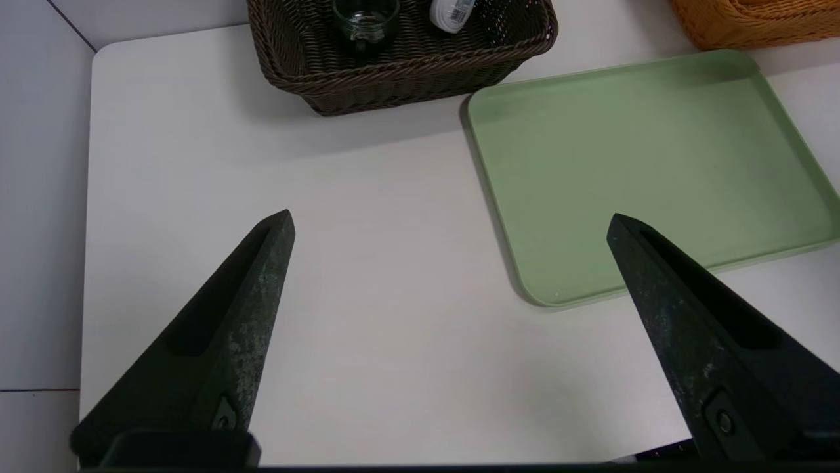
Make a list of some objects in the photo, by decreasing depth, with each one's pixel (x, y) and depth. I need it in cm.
dark brown wicker basket: [299, 52]; 50.3 cm
green tray: [700, 149]; 49.6 cm

